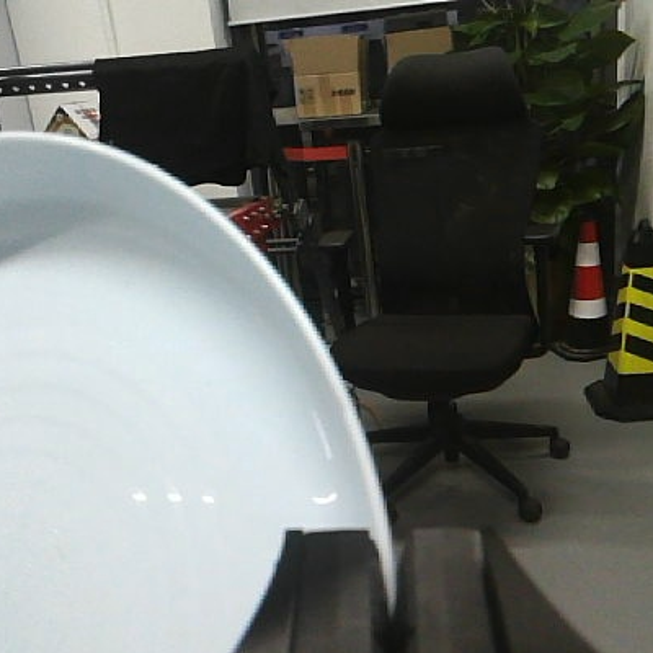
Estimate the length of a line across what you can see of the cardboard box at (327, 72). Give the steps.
True size ≈ 28.9 cm
Opposite edges: (325, 37), (330, 115)
Size in pixels = sqrt((330 - 325)^2 + (115 - 37)^2) = 78 px
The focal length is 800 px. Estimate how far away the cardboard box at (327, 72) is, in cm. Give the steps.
Depth = focal length * true size / size in pixels = 800 * 28.9 / 78 = 296.4 cm
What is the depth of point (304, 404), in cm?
15.0
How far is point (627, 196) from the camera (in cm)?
308.5
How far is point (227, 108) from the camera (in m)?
2.243
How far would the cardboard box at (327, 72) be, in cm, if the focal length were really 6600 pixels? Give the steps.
Depth = focal length * true size / size in pixels = 6600 * 28.9 / 78 = 2445.4 cm
